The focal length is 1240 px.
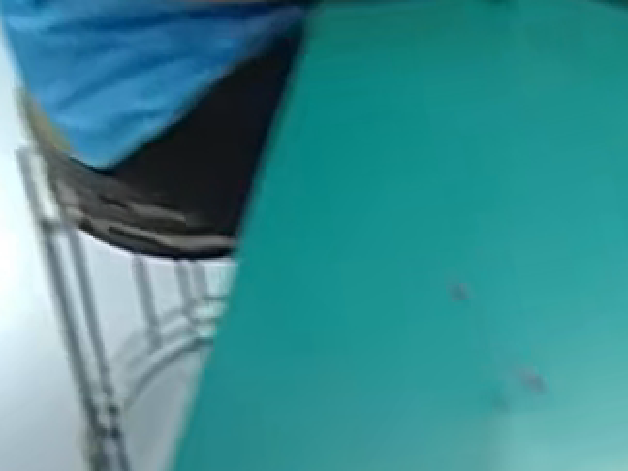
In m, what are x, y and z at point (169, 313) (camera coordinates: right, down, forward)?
(-0.157, 0.086, 1.409)

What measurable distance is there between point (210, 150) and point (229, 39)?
10.3cm

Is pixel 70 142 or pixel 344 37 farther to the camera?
pixel 70 142

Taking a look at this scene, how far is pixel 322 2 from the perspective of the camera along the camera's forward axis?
616 millimetres

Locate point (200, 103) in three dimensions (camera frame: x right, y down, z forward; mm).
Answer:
(-71, -84, 812)

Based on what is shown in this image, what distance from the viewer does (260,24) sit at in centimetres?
73.3

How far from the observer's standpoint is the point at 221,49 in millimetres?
762

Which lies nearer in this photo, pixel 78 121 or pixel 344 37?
pixel 344 37

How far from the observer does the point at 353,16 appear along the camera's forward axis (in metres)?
0.601

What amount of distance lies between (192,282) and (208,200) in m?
0.528

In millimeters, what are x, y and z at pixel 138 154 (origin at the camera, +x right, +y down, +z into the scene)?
(-117, -55, 865)

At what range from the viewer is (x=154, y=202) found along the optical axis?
0.902 meters

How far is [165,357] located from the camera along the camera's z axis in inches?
56.82

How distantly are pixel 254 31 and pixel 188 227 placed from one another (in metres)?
0.209

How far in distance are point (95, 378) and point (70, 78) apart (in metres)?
0.435

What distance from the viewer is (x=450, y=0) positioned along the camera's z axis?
1.989ft

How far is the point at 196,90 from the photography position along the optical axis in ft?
2.628

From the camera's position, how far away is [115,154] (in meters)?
0.874

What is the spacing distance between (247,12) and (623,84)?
0.265 m

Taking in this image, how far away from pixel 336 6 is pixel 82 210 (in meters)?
0.406
